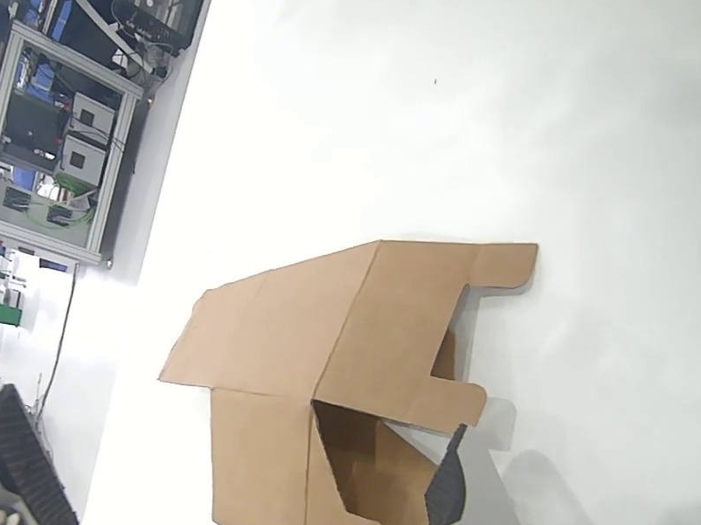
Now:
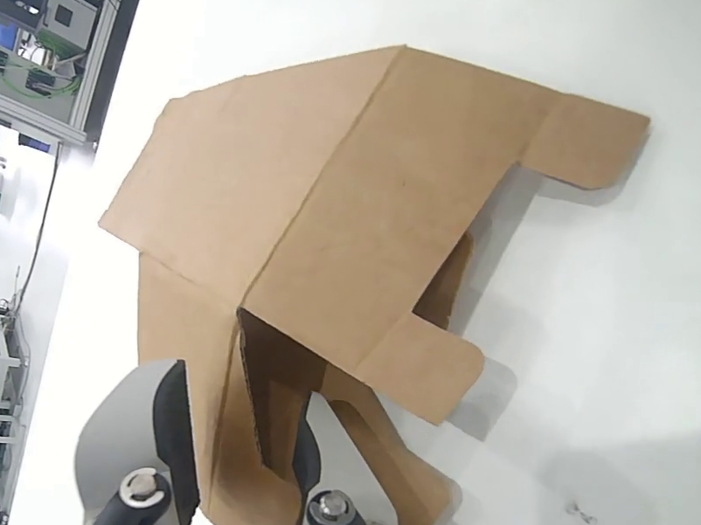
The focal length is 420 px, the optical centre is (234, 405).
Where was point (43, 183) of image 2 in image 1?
[61, 298]
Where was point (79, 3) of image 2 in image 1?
[89, 149]
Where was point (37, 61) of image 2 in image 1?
[54, 197]
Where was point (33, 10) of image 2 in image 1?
[49, 156]
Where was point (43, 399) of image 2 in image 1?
[95, 497]
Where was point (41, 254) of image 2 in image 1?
[62, 362]
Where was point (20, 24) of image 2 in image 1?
[38, 168]
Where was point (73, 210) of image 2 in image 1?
[91, 320]
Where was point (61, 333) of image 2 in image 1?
[111, 437]
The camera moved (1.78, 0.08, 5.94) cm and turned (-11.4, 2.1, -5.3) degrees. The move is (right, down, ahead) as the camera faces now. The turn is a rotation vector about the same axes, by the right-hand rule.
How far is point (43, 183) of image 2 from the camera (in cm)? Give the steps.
Match in image 1: (61, 298)
Lens distortion: small
Without the rotation = (61, 298) rotated by (11.4, -2.1, 5.3) degrees = (44, 182)
Parallax in x = 44 - 43 = 1 px, too small to triangulate
Depth ≈ 379.6 cm
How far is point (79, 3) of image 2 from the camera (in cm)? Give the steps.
Match in image 1: (89, 149)
Lens distortion: too large to triangulate
Depth ≈ 219.6 cm
